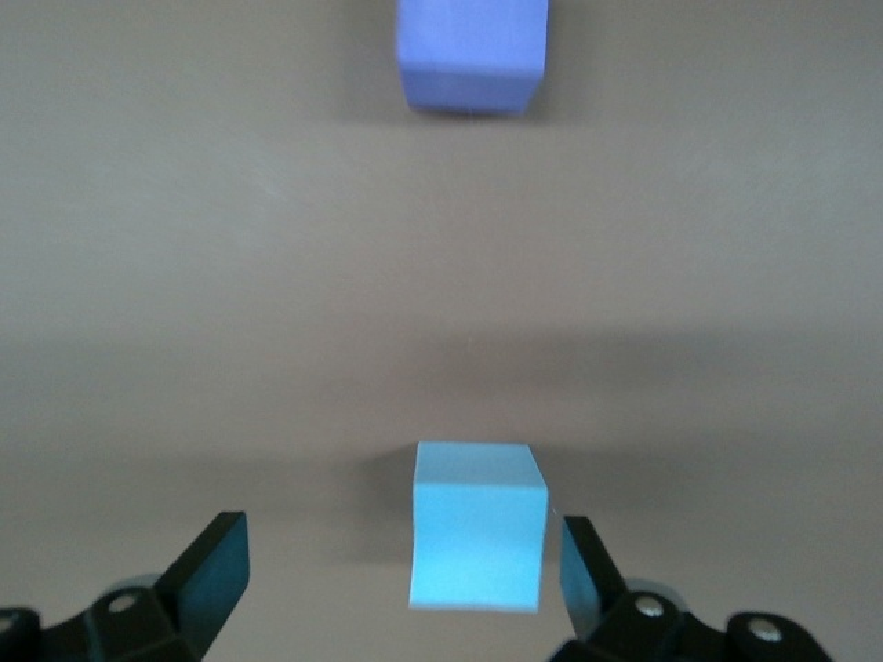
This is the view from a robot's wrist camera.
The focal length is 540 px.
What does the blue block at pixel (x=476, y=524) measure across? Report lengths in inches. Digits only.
2.3
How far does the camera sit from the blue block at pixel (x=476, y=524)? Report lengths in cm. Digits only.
23.9
